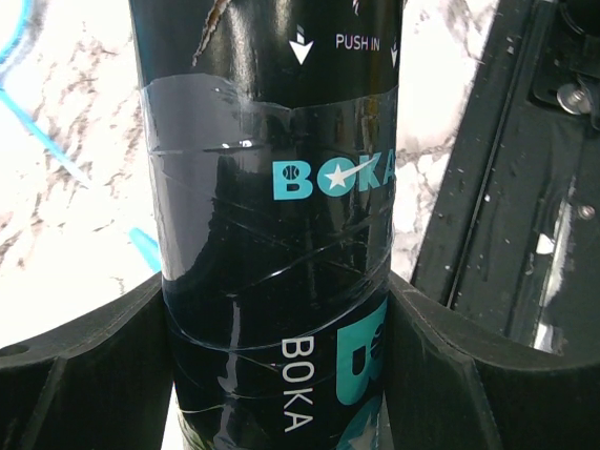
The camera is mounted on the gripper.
By my estimate, pixel [151, 158] is 3.6 inches from the camera.
distance from pixel [181, 177] to pixel [5, 159] is roughly 13.6 inches
From the viewpoint of this photo, pixel [148, 249] is 11.2 inches away.
The scene depth at pixel [431, 154] is 13.3 inches.
The distance between the lens and pixel [487, 96] is 13.9 inches.
In the real scene, pixel [487, 96] and pixel [422, 49] are separated by 2.7 inches, point to point.
